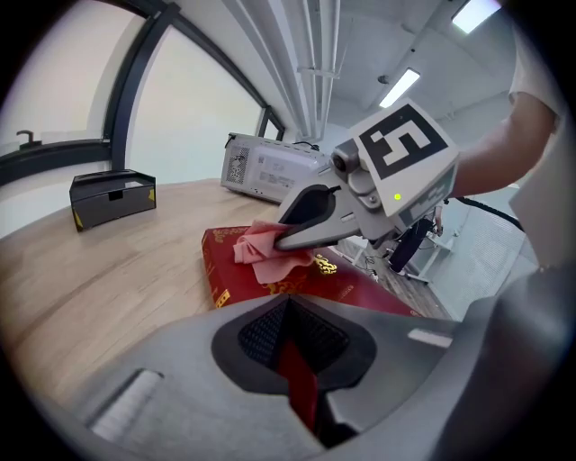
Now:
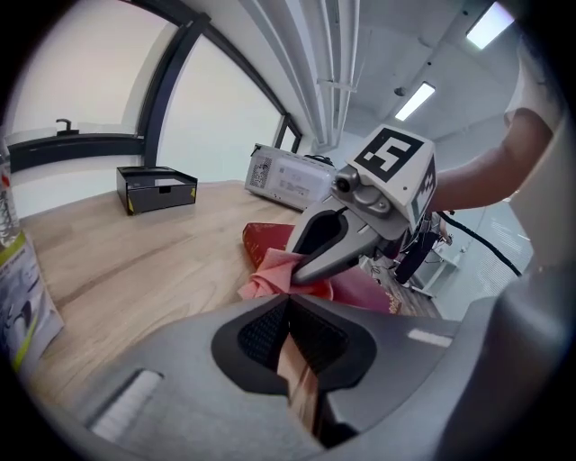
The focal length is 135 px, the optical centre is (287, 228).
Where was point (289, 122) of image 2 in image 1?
[270, 115]
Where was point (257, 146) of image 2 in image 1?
[232, 135]
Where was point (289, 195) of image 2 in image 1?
[271, 189]
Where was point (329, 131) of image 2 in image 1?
[313, 122]
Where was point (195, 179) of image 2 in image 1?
[154, 179]
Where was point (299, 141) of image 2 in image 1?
[282, 135]
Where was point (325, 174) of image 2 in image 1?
[312, 161]
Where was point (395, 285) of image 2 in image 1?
[391, 274]
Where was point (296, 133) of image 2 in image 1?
[279, 127]
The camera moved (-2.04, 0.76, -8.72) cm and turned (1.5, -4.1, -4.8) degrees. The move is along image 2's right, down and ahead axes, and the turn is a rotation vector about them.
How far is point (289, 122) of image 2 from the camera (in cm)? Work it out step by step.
Match in image 1: (270, 115)
Lens distortion: too large to triangulate
Depth by eye ≈ 189.5 cm
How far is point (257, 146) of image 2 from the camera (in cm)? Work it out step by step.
Match in image 1: (232, 135)
Lens distortion: too large to triangulate
Depth by eye ≈ 59.3 cm
